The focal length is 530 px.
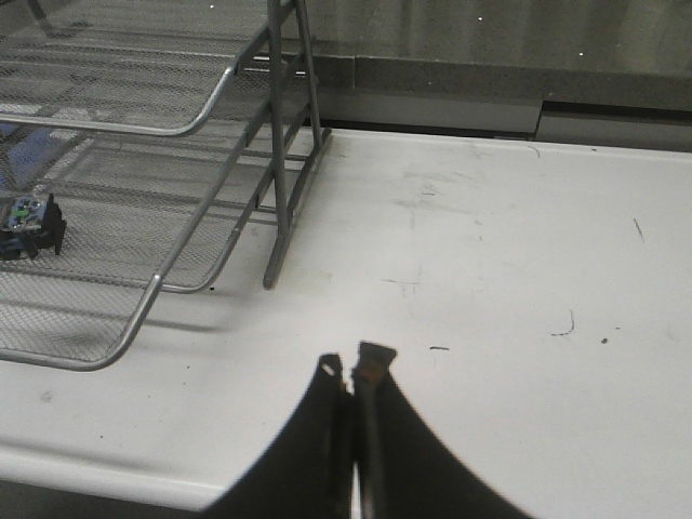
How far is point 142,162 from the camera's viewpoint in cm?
59.5

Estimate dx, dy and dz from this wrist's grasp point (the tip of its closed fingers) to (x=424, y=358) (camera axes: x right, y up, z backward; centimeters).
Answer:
(5.9, -5.3, -28.9)

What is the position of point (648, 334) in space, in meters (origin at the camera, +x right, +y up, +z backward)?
(0.241, -0.069, -0.424)

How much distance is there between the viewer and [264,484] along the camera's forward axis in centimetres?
6.8

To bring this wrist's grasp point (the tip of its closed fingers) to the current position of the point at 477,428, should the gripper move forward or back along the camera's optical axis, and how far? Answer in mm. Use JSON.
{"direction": "forward", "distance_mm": 244}

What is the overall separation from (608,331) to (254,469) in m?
0.421

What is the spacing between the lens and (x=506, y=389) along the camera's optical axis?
385 millimetres

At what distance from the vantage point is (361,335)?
0.424 m

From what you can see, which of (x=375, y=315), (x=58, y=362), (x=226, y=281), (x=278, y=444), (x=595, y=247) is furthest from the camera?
(x=595, y=247)

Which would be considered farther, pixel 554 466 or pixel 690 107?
pixel 690 107

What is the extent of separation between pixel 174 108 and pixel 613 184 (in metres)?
0.464

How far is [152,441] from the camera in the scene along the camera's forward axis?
1.160ft

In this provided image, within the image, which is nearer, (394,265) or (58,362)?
(58,362)

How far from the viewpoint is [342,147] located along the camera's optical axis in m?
0.647

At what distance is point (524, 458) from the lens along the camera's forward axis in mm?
344

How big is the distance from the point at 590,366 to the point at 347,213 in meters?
0.263

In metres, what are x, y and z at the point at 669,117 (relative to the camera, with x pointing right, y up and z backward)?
(0.373, 0.148, -0.613)

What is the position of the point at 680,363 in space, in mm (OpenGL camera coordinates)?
(253, -88, -402)

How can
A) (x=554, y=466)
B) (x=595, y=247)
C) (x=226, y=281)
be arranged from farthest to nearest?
1. (x=595, y=247)
2. (x=226, y=281)
3. (x=554, y=466)

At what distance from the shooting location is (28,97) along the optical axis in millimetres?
398

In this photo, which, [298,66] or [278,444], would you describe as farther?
[298,66]

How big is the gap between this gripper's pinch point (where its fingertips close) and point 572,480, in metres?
0.282

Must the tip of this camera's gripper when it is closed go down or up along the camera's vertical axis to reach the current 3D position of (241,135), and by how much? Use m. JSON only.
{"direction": "up", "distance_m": 0.113}

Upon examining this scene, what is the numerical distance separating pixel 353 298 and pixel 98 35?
1.094 feet

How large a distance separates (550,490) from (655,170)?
428 millimetres

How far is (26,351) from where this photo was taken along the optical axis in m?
0.300

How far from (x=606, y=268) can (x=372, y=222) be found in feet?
0.717
